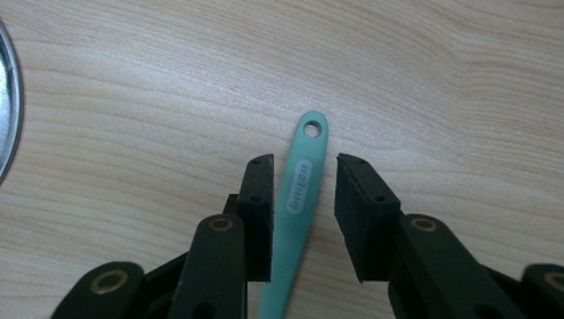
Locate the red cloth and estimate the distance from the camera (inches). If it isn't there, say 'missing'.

missing

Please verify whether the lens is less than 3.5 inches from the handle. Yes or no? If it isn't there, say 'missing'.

No

